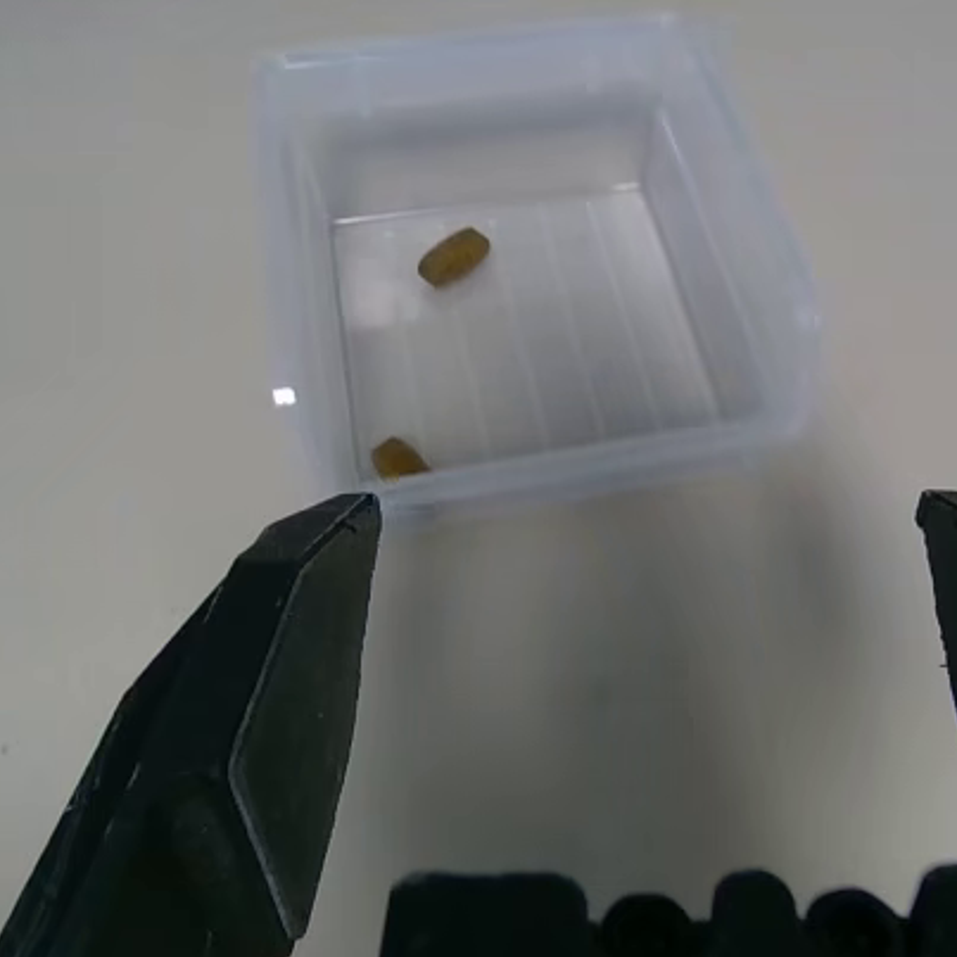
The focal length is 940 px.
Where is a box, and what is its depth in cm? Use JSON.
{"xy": [768, 260], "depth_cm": 21.4}
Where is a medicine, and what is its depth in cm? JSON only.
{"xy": [452, 257], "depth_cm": 21.1}
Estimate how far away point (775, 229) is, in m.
0.216
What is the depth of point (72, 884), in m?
0.068
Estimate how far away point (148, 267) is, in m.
0.218
